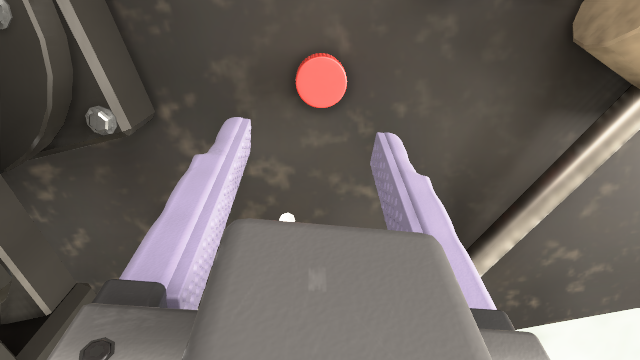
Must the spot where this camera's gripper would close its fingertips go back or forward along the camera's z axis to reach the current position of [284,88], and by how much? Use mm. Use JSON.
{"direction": "forward", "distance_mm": 78}

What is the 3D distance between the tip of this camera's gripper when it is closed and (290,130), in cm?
9.4

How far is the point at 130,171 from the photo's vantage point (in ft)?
0.885

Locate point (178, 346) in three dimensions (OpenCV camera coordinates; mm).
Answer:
(-22, 26, 56)

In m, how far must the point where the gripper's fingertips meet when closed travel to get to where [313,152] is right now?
0.099

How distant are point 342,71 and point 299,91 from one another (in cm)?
3.0

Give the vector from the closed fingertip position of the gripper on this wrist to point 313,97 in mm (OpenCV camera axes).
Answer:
(-1, -36, 65)

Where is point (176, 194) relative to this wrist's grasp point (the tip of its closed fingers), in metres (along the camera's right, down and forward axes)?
(-0.039, 0.022, -0.062)

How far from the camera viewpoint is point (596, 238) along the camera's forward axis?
1.009 feet

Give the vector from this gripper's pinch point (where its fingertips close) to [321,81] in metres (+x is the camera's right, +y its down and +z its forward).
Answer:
(0.004, -0.045, 0.061)

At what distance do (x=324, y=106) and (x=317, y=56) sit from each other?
3.1 cm

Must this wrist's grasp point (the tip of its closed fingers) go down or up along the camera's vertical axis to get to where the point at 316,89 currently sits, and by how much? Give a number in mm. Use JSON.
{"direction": "up", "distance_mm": 40}

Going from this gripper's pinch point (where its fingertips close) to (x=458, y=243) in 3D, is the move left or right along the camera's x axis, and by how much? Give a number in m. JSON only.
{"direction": "right", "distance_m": 0.043}

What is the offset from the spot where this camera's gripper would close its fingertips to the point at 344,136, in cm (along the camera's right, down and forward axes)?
(2.1, -1.4, 9.4)

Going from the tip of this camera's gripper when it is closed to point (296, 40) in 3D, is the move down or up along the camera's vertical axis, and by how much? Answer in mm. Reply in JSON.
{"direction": "up", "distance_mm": 72}

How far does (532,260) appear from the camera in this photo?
0.316 m

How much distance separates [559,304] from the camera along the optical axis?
34.0cm

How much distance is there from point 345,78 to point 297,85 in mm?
31

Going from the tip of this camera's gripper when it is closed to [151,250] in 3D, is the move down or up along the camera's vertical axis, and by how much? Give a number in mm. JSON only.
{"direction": "down", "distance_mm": 35}

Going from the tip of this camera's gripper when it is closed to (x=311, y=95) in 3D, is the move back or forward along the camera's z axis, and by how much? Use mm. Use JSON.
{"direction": "forward", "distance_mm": 64}
